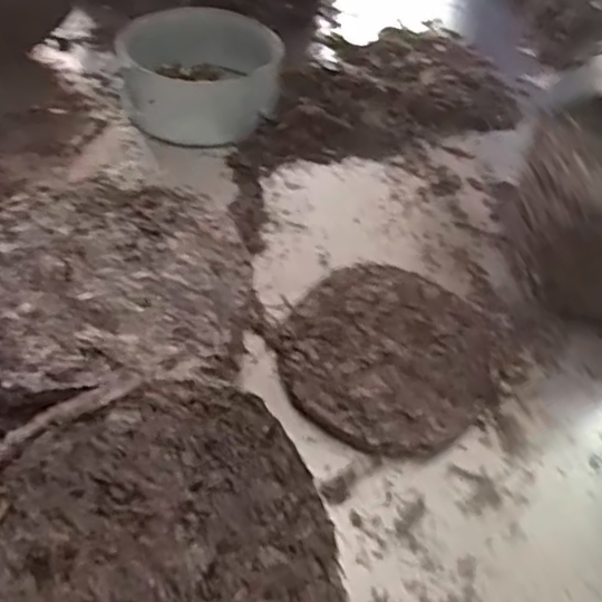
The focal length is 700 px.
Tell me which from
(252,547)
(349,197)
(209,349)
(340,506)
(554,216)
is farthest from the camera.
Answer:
(349,197)

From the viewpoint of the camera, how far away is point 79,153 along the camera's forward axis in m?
0.841

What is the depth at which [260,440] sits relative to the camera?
0.420 m

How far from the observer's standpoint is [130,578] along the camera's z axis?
13.89 inches

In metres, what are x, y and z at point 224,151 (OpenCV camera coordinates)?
(-0.092, -0.186, 0.842)

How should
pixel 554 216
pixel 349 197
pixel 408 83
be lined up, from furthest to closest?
pixel 408 83, pixel 349 197, pixel 554 216

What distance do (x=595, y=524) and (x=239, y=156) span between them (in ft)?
1.771

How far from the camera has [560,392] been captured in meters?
0.661

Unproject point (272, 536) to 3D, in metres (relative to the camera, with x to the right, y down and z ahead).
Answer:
(-0.014, 0.125, 0.406)

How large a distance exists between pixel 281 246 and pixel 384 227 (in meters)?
0.123

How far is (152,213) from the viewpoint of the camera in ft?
1.857

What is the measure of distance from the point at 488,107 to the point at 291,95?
289mm

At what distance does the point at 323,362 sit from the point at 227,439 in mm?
246

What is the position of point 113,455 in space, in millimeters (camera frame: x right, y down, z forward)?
(-91, 73, 365)

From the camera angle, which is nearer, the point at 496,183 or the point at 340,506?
the point at 340,506

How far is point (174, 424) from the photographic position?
384 millimetres

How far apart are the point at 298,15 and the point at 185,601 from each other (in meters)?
0.917

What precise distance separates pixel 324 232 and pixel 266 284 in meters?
0.098

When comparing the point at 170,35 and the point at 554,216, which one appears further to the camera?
the point at 170,35

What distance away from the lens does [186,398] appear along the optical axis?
0.389 metres

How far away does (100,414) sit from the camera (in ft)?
1.197

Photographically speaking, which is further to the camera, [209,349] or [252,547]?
[209,349]

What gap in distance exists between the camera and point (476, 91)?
957mm
